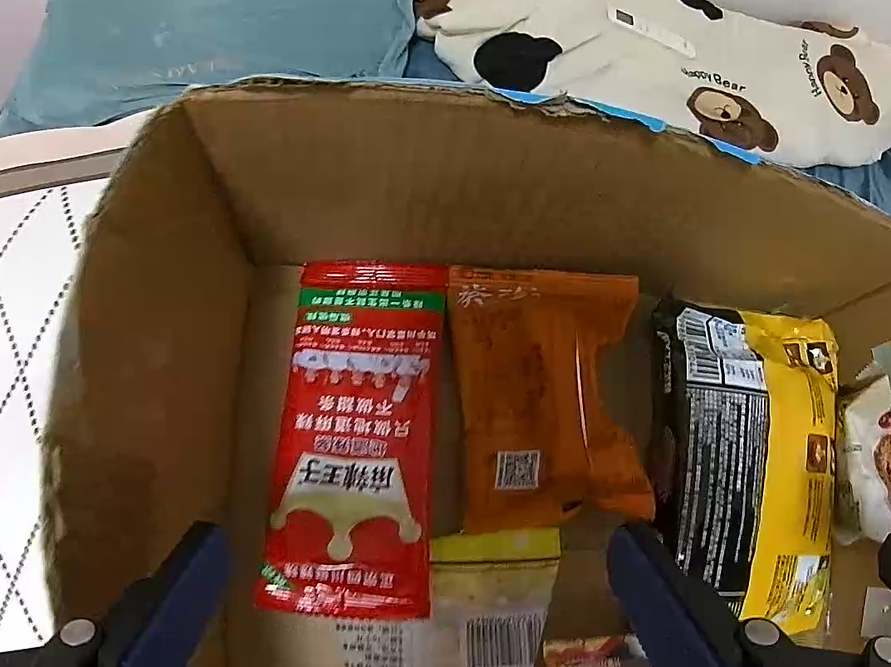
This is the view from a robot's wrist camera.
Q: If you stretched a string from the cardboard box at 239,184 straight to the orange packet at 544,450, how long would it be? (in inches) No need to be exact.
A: About 5 in.
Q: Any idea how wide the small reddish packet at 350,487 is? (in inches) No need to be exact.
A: About 2 in.
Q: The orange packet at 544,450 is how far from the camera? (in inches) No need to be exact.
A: About 7 in.
